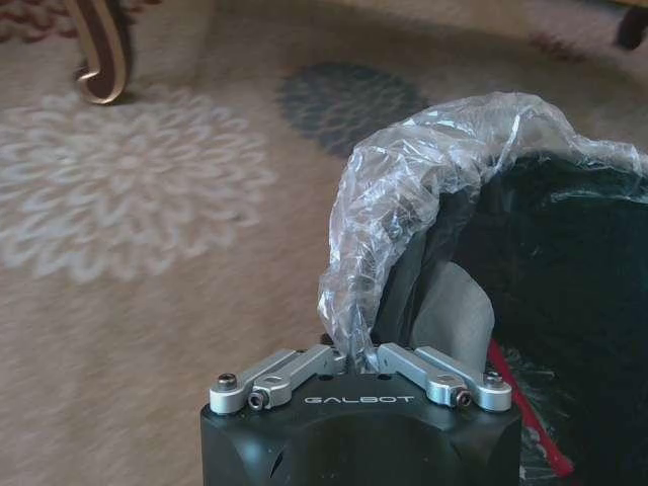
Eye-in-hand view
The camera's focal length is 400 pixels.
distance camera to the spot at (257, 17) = 40.0 inches
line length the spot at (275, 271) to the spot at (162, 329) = 6.4 inches
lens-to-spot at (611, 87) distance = 46.8 inches
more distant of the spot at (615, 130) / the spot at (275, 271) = the spot at (615, 130)
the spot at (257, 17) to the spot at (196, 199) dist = 26.0 inches
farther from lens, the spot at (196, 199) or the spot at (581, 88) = the spot at (581, 88)
